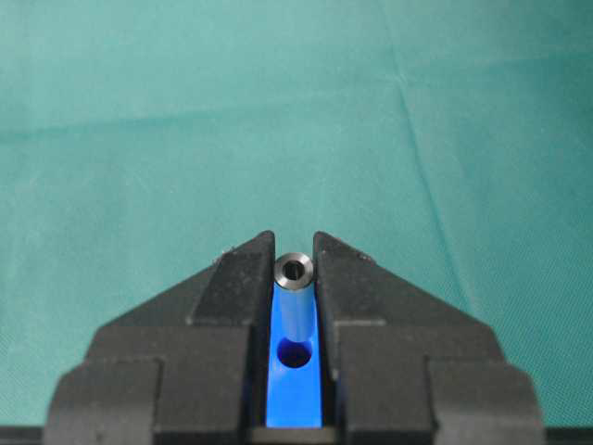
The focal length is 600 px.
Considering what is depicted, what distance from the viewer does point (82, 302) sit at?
0.289 m

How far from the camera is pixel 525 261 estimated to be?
294 millimetres

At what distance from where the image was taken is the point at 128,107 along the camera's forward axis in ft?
1.139

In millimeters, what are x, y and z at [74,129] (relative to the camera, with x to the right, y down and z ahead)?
(-123, -58, 340)

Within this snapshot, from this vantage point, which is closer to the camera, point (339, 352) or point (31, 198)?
point (339, 352)

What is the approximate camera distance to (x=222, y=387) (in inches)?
3.23

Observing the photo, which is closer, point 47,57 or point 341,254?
point 341,254

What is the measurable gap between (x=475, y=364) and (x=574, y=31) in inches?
13.71

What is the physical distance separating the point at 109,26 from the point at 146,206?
138 mm

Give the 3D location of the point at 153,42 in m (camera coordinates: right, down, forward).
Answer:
(-0.086, -0.117, 0.371)

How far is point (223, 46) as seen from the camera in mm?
368

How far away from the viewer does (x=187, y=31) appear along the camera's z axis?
37.4 cm

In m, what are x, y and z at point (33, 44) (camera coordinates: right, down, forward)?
(-0.160, -0.116, 0.372)

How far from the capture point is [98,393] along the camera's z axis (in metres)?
0.079

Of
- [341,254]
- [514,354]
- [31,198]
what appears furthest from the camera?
[31,198]

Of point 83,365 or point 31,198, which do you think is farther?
point 31,198

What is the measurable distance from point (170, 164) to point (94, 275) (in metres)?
0.073

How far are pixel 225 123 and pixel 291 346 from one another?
0.154 meters

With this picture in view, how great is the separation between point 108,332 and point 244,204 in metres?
0.225

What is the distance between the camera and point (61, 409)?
79 mm

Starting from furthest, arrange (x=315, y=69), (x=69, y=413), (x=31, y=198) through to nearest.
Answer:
(x=315, y=69), (x=31, y=198), (x=69, y=413)

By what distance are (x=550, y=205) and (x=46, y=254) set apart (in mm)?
257

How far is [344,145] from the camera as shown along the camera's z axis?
33.0 centimetres
